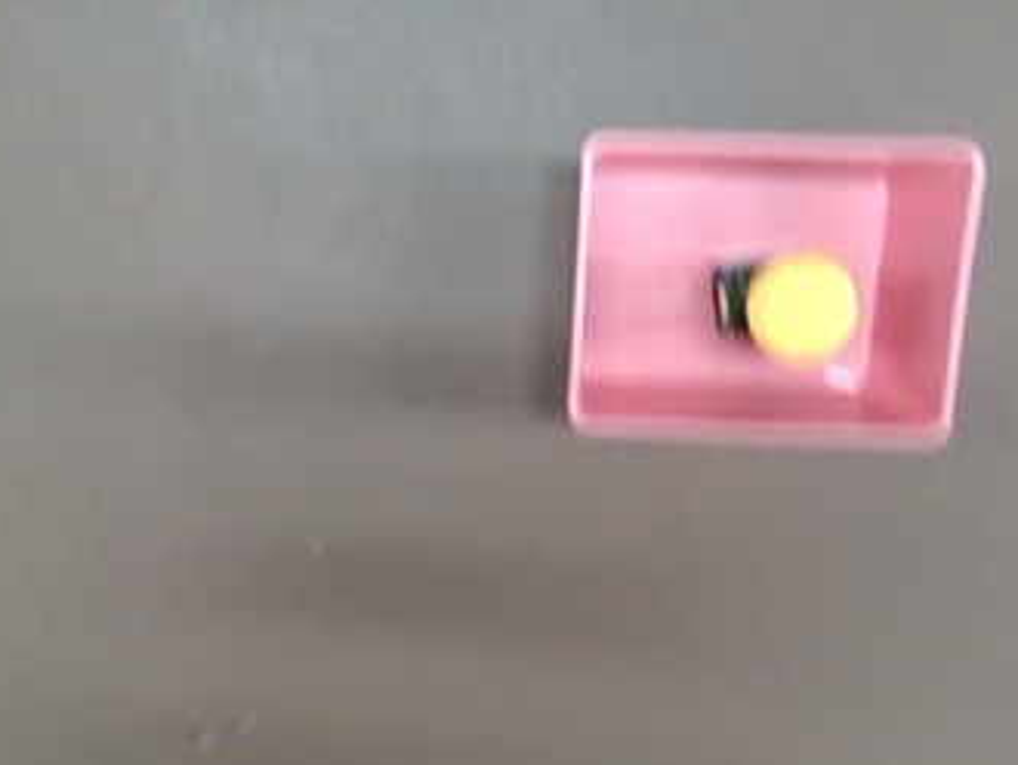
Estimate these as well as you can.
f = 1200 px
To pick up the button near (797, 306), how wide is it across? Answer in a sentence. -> A grasp on the button near (797, 306) requires a jaw opening of about 41mm.
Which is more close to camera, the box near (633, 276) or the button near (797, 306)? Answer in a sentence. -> When the box near (633, 276) and the button near (797, 306) are compared by distance to the camera, the closer is the button.
